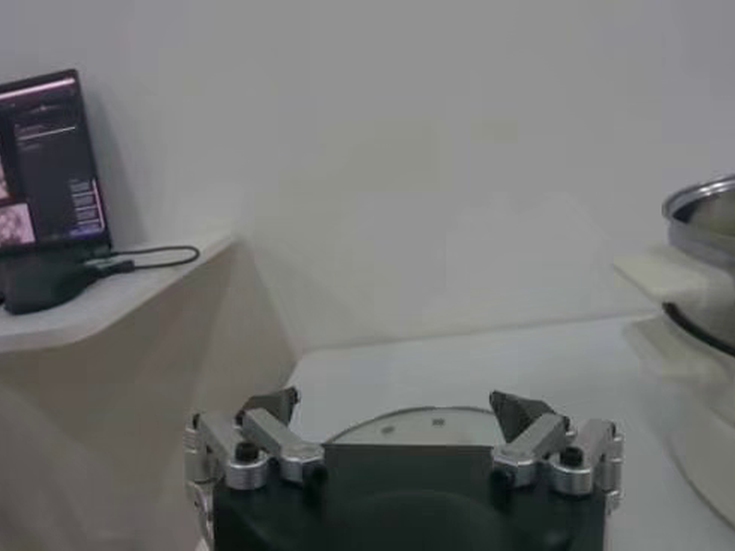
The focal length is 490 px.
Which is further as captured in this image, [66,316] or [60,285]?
[60,285]

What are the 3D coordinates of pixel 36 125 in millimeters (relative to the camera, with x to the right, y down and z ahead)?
(-460, -209, 687)

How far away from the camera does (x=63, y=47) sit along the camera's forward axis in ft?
2.251

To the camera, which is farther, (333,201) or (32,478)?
(32,478)

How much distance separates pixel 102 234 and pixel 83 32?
27.6 centimetres

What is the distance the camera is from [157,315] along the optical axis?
78.8 cm

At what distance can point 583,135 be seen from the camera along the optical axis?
618 mm

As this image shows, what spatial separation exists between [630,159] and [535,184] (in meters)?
0.121

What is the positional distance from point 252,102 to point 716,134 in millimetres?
594

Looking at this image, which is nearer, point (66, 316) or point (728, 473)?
point (728, 473)

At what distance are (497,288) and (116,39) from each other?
24.63 inches

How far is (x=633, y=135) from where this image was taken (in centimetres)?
60.9

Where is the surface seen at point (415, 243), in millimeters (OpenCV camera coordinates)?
(67, -45, 690)

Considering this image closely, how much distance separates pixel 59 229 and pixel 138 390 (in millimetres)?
294

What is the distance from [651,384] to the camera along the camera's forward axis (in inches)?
20.19

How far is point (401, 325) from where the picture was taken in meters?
0.728

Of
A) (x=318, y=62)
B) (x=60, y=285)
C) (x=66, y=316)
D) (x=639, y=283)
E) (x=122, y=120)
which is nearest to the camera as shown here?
(x=639, y=283)

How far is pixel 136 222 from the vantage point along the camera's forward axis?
2.448 ft

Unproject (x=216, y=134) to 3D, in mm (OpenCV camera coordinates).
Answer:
(-210, -197, 689)

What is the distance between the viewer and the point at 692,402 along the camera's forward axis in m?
0.356

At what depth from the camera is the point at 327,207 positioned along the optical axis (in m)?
0.695

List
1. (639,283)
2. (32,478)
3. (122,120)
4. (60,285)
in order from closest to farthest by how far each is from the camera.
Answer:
1. (639,283)
2. (60,285)
3. (122,120)
4. (32,478)

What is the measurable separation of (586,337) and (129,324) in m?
0.689
